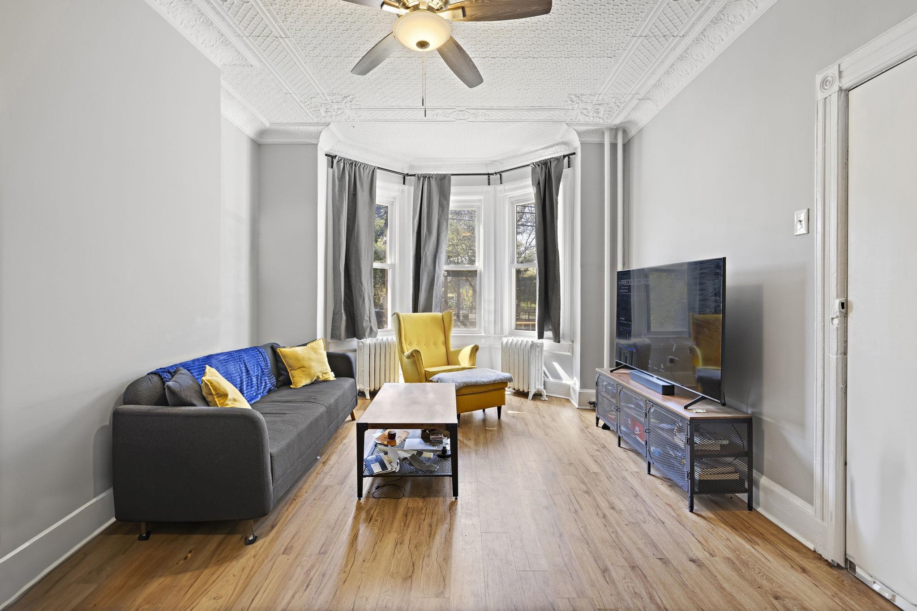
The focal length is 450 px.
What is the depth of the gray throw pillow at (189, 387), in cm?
226.4
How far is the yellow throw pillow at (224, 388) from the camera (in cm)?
246.9
